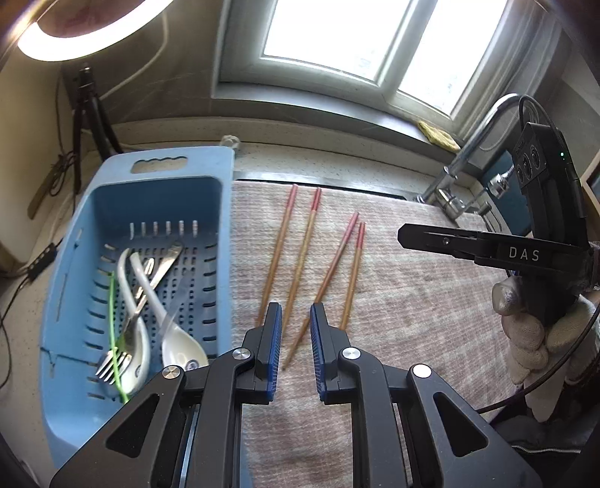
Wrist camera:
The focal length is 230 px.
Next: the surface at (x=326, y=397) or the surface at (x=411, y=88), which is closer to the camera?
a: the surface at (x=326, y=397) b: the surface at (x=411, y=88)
a
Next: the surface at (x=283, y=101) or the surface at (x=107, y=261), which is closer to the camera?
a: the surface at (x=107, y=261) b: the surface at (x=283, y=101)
a
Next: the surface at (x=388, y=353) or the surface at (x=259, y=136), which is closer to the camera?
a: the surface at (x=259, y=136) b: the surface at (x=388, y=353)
b
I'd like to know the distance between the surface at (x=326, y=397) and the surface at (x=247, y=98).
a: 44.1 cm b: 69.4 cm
a
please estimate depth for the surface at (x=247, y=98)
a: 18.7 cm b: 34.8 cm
b
